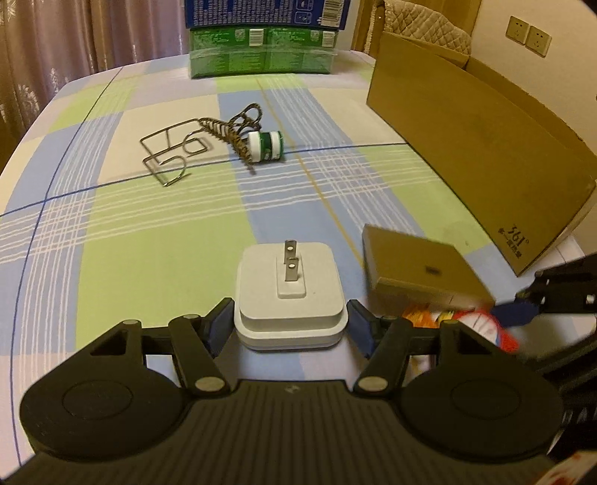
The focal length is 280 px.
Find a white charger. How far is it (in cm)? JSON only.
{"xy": [291, 303], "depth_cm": 13.8}
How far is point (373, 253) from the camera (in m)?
0.169
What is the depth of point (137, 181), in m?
0.242
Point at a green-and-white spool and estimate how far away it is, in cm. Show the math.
Location: (266, 147)
Opposite edges: (248, 147), (283, 146)
Apparent size = √((283 - 248)² + (147 - 146)²) = 35 px
True size ≈ 3.4 cm
Distance = focal length · true size / apparent size = 280 · 3.4 / 35 = 27.2 cm
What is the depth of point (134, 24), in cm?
85.5
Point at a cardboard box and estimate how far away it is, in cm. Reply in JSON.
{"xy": [521, 171], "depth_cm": 18.6}
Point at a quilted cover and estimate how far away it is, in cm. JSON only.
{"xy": [407, 19], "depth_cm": 53.8}
